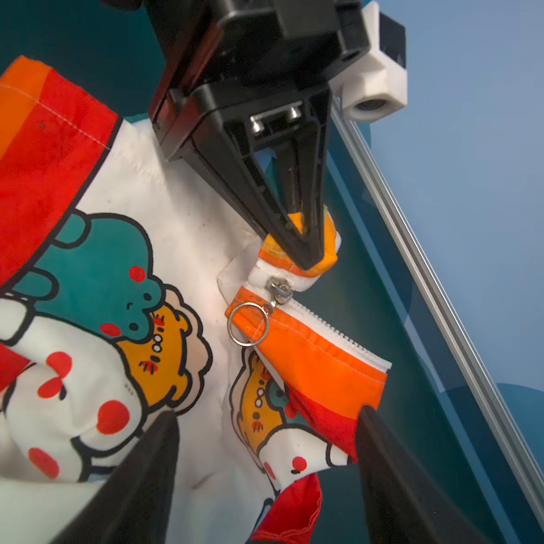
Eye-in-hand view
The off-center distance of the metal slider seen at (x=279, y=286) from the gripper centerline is 0.5 inches right.
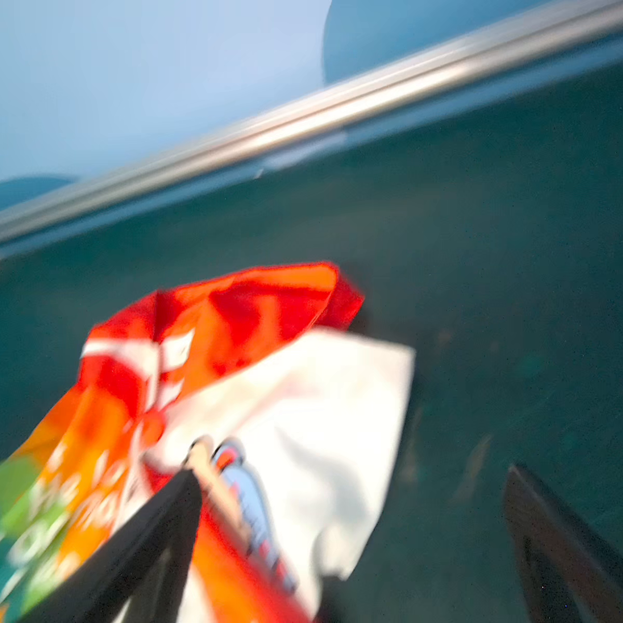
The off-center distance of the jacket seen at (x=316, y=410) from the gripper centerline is 0.8 inches left.
